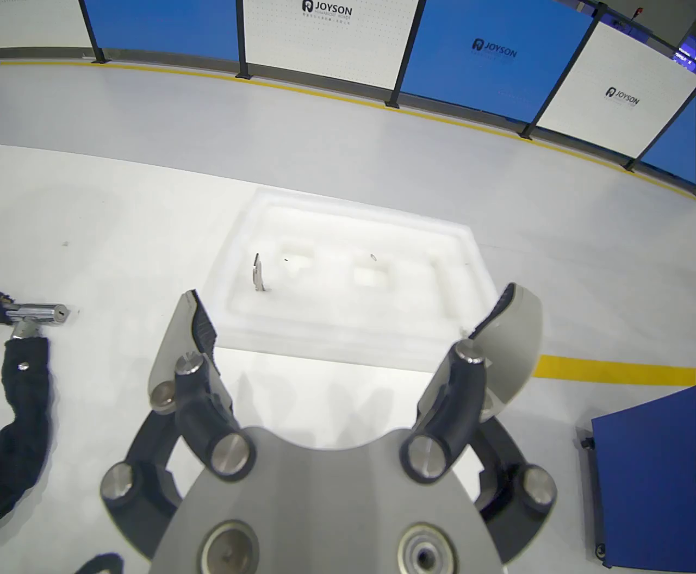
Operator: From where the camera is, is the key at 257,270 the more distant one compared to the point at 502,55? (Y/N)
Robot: N
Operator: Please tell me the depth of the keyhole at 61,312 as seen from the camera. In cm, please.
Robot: 23.5 cm
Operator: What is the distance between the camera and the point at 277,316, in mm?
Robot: 230 mm
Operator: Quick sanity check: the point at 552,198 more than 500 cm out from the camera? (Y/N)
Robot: N
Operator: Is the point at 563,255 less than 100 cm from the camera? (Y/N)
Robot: N
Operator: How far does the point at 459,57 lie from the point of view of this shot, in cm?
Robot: 232.7 cm
